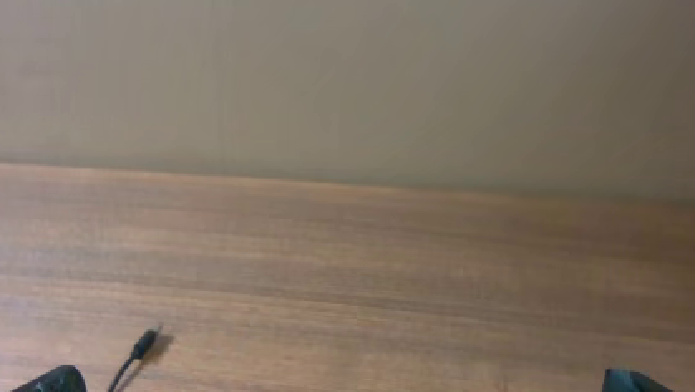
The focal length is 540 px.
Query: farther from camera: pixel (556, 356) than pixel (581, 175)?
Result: No
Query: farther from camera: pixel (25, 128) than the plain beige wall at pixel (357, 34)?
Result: Yes
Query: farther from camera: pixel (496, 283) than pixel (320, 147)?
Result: No
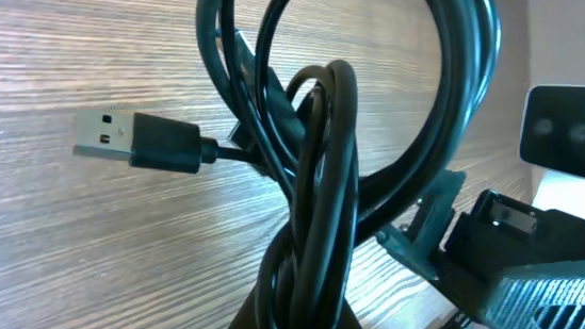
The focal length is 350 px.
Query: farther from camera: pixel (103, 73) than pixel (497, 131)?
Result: No
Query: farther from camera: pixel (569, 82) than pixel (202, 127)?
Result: Yes
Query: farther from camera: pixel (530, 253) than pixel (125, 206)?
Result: No
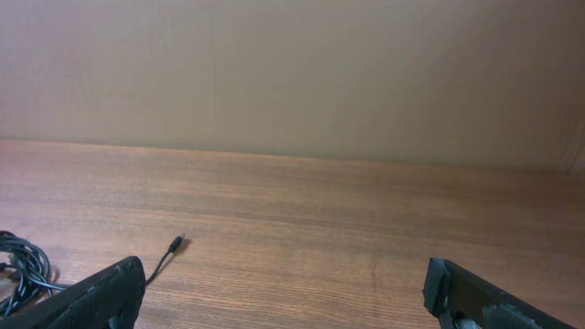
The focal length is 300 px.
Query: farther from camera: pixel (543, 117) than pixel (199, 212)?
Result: Yes
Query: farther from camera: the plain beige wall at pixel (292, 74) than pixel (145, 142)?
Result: No
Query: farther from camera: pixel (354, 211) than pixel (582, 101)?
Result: No
